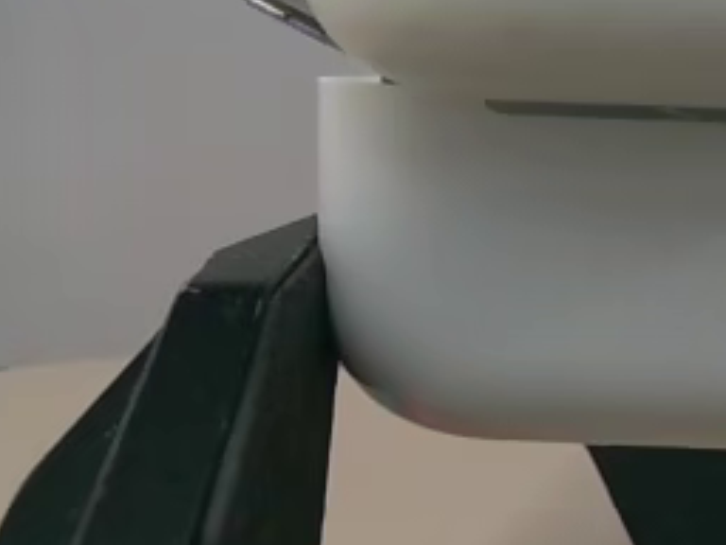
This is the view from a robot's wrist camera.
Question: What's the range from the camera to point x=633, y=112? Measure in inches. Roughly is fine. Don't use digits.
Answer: Three inches

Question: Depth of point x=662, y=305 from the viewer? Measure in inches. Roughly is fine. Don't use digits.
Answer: Three inches

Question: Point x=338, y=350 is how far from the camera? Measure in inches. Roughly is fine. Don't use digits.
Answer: Four inches

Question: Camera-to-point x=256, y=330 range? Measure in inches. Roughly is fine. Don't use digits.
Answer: Three inches

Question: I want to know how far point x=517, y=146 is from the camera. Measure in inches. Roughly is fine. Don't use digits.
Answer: Three inches

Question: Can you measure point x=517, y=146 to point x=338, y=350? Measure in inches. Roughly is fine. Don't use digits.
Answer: One inch

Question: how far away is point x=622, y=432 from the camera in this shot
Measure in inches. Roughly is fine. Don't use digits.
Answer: Four inches

